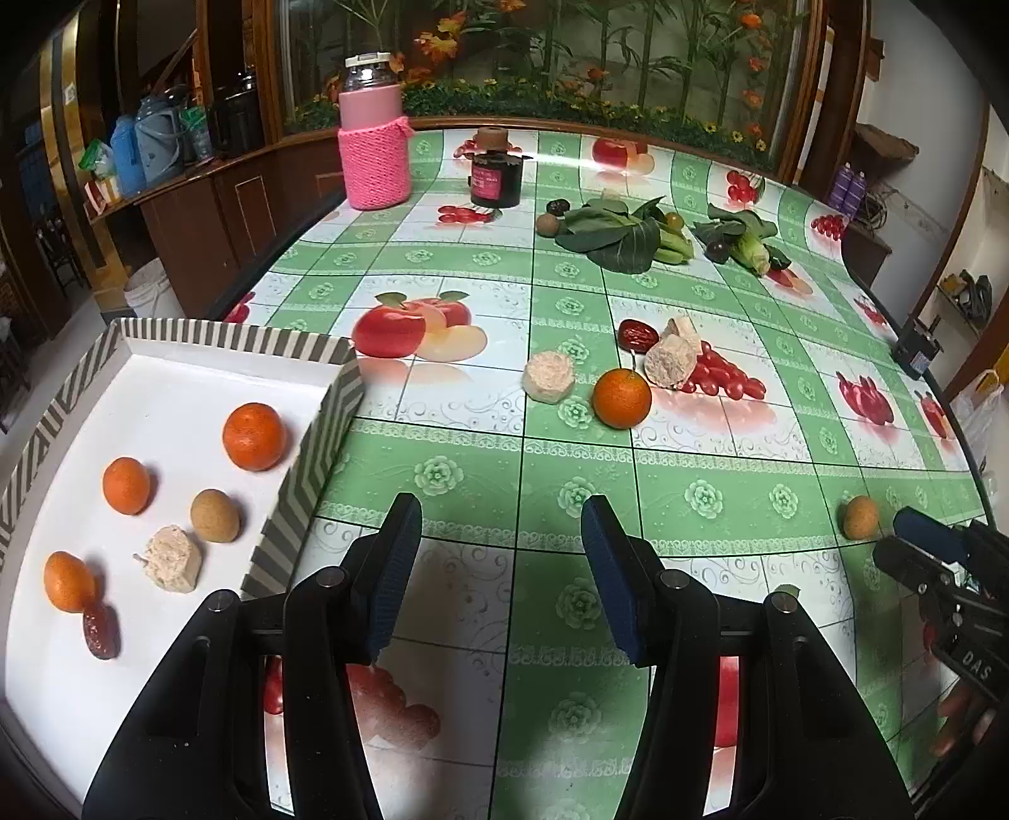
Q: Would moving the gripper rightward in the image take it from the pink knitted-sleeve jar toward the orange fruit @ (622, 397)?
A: yes
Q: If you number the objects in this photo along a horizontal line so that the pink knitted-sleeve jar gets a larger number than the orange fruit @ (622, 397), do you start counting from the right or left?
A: right
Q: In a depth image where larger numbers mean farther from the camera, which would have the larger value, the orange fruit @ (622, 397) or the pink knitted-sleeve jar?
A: the pink knitted-sleeve jar
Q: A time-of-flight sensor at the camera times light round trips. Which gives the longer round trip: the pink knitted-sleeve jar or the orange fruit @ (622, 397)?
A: the pink knitted-sleeve jar
